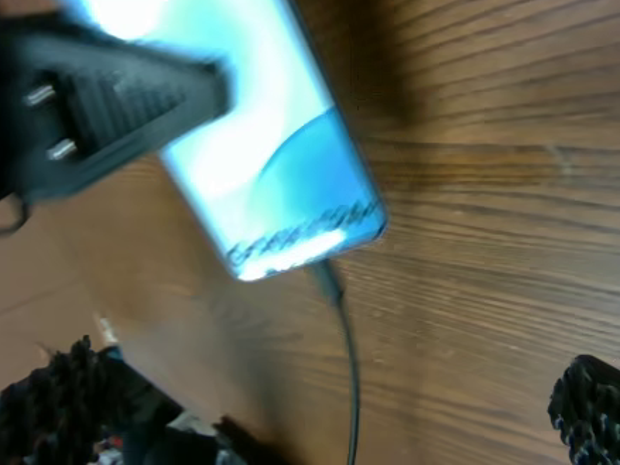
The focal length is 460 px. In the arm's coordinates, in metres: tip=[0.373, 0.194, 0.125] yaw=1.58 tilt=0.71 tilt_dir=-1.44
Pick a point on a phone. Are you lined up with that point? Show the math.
Phone: at (269, 173)
Going straight down, the gripper lands at: (562, 172)
Error right in the image ≈ -0.089 m
Error up in the image ≈ 0.000 m
Image right, in the arm's axes = (cos(yaw), sin(yaw)) = (cos(1.58), sin(1.58)) = (-0.009, 1.000)
Image up, in the arm's axes = (-sin(yaw), cos(yaw)) = (-1.000, -0.009)
Move = error right × image right + error up × image up = -0.089 × (-0.009, 1.000) + 0.000 × (-1.000, -0.009) = (0.001, -0.089) m
Target = tip + move = (0.373, 0.194) + (0.001, -0.089) = (0.374, 0.105) m
Length of the move = √(0.001² + (-0.089)²) = 0.089 m
Lined up (within 0.02 m)? 0.089 ≥ 0.02, so no
